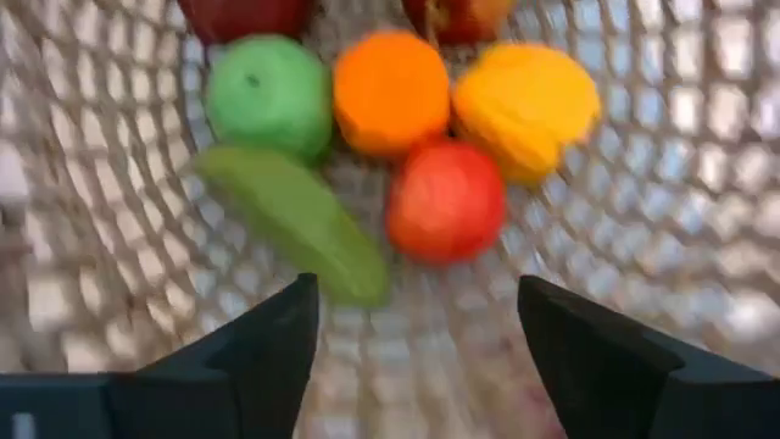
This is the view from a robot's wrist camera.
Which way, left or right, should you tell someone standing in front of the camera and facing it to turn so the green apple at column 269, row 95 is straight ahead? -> right
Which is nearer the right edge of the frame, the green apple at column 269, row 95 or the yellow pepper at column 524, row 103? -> the yellow pepper
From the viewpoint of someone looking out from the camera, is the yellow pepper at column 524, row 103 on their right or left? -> right
